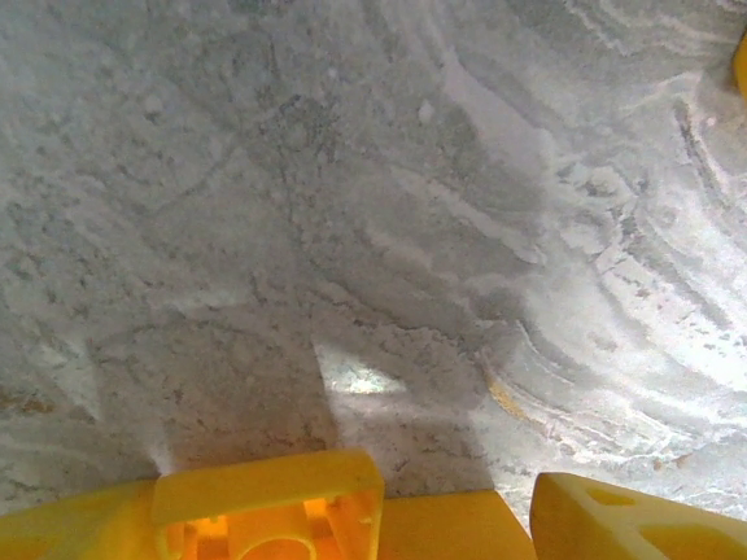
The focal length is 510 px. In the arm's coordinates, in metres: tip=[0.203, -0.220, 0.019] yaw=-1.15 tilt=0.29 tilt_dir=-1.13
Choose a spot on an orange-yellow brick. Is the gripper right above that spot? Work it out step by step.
Orange-yellow brick: at (267, 545)
Where the gripper would land: (345, 503)
Error right in the image: about -0.015 m
Error up in the image: about 0.001 m
Image right, in the arm's axes = (cos(yaw), sin(yaw)) = (cos(-1.15), sin(-1.15)) = (0.408, -0.913)
Image up, in the arm's axes = (-sin(yaw), cos(yaw)) = (0.913, 0.408)
Move = error right * image right + error up * image up = -0.015 * (0.408, -0.913) + 0.001 * (0.913, 0.408) = (-0.005, 0.014) m
Goal = tip + move = (0.203, -0.220) + (-0.005, 0.014) = (0.198, -0.206) m
Length of the move = sqrt((-0.005)^2 + 0.014^2) = 0.015 m
Lined up (within 0.02 m)? 0.015 < 0.02, so yes
